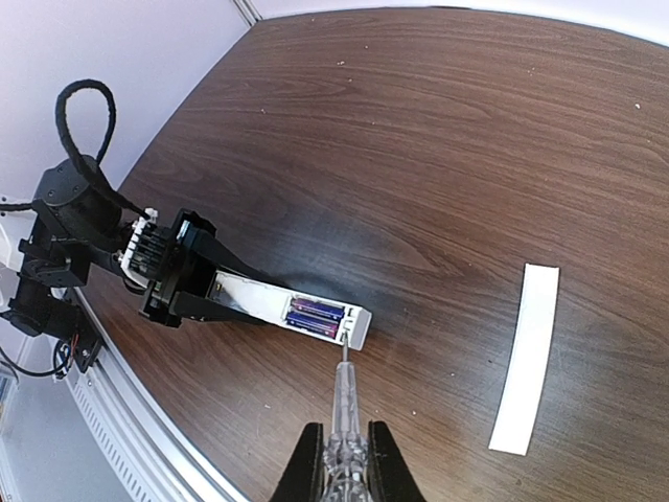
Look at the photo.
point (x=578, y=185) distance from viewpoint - 277 mm
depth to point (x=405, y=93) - 409 mm
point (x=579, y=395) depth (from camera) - 208 mm
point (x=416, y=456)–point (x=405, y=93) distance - 393 mm
